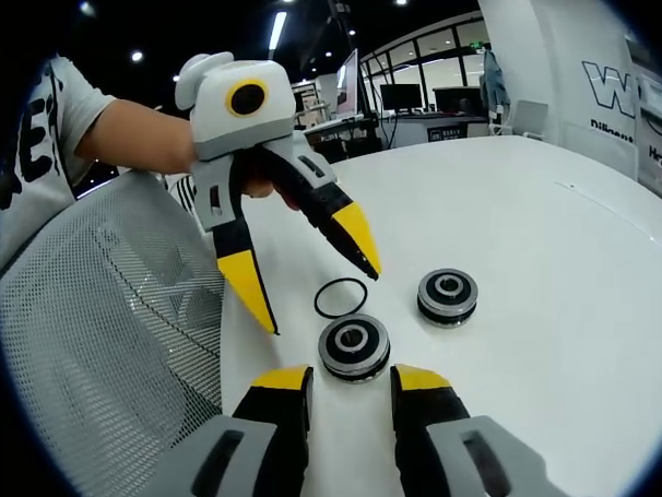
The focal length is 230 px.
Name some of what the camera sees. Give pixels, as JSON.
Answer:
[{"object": "loose black rubber ring", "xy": [342, 297]}]

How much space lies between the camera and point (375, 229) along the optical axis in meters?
0.26

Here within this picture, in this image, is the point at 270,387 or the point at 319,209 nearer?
the point at 270,387

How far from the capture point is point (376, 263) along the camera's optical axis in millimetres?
139

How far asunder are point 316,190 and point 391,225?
0.14m

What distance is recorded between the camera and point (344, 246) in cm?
15.1

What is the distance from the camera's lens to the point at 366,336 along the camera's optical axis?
124 mm

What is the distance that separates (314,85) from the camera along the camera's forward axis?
4263 millimetres

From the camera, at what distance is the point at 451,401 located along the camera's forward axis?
56mm

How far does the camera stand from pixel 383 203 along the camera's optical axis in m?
0.31

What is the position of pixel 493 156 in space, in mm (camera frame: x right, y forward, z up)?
(399, 440, 236)

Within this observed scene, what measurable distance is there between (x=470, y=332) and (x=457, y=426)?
9.8cm

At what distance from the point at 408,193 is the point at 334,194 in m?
0.22

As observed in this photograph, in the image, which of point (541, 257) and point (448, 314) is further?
point (541, 257)

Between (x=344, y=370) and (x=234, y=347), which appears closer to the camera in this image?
(x=344, y=370)

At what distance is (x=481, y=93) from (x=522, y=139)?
167.3cm

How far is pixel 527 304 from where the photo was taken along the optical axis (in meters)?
0.12

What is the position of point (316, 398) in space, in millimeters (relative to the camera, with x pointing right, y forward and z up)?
(-10, 115, -88)
